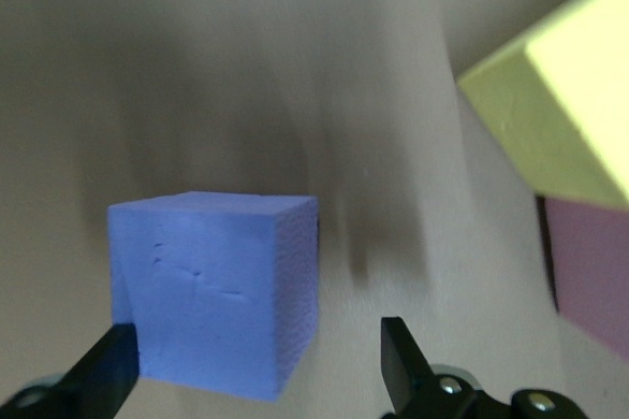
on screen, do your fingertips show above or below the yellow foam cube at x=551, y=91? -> below
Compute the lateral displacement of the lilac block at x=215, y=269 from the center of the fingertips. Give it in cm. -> 1.2 cm left
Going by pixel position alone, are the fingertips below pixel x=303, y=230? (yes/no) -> yes
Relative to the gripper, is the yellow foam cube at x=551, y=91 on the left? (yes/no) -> no
